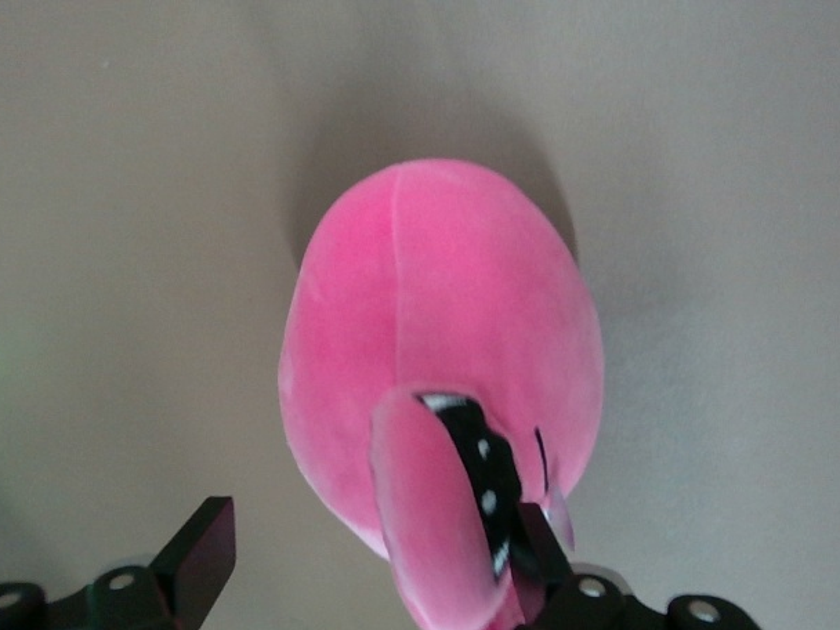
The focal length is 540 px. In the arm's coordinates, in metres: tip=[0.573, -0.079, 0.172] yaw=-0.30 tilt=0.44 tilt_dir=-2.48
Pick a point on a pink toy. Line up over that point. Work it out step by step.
Pink toy: pixel (440, 365)
Where the gripper would land: (377, 527)
Gap right in the image: about 0.017 m
Gap up in the image: about 0.057 m
Image right, in the arm's axes = (cos(yaw), sin(yaw)) = (cos(-0.30), sin(-0.30)) = (0.955, -0.296)
Image up, in the arm's axes = (-sin(yaw), cos(yaw)) = (0.296, 0.955)
Move = gap right * image right + gap up * image up = 0.017 * (0.955, -0.296) + 0.057 * (0.296, 0.955) = (0.033, 0.049) m
Target = tip + move = (0.573, -0.079) + (0.033, 0.049) = (0.606, -0.030) m
Length of the move = sqrt(0.033^2 + 0.049^2) = 0.059 m
Lined up before moving (within 0.02 m)? 0.059 >= 0.02, so no
